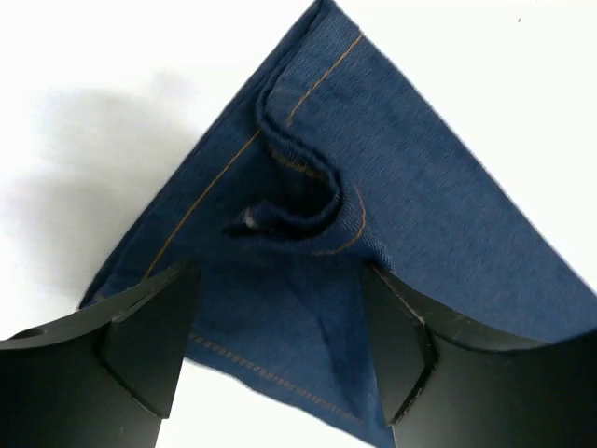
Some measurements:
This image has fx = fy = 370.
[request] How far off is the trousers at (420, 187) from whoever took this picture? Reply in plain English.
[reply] From the look of it, the trousers at (420, 187) are 18 centimeters from the camera.
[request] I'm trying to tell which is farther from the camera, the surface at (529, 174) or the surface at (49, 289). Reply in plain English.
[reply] Of the surface at (529, 174) and the surface at (49, 289), the one with the larger depth is the surface at (529, 174).
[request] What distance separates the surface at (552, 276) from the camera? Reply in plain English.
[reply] The distance between the lens and the surface at (552, 276) is 23 centimeters.
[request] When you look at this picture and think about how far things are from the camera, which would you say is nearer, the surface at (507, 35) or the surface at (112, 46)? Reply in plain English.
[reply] Between the surface at (112, 46) and the surface at (507, 35), the nearer to the camera turns out to be the surface at (112, 46).
